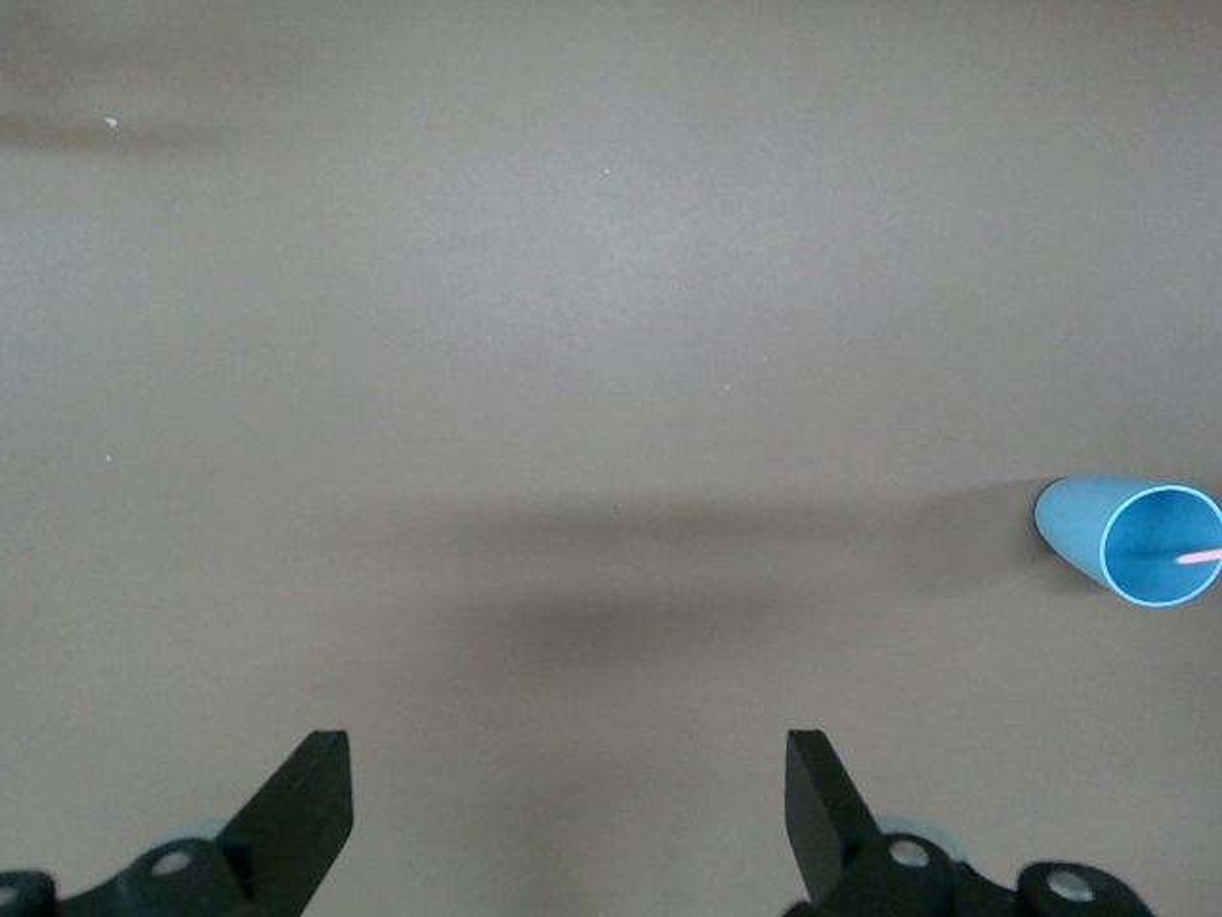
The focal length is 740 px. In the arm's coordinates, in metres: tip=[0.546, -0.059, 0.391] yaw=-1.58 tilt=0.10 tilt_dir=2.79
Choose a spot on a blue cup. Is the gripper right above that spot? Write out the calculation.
Blue cup: at (1096, 533)
Where the gripper would land: (620, 454)
Gap right in the picture ≈ 0.309 m
Gap up in the picture ≈ -0.043 m
Picture right, in the arm's axes = (cos(yaw), sin(yaw)) = (cos(-1.58), sin(-1.58)) = (-0.009, -1.000)
Picture up, in the arm's axes = (-sin(yaw), cos(yaw)) = (1.000, -0.009)
Move = gap right · picture right + gap up · picture up = 0.309 · (-0.009, -1.000) + (-0.043) · (1.000, -0.009) = (-0.046, -0.309) m
Target = tip + move = (0.546, -0.059) + (-0.046, -0.309) = (0.500, -0.368) m
Length of the move = √((-0.046)² + (-0.309)²) = 0.312 m
Lined up (within 0.02 m)? 0.312 ≥ 0.02, so no
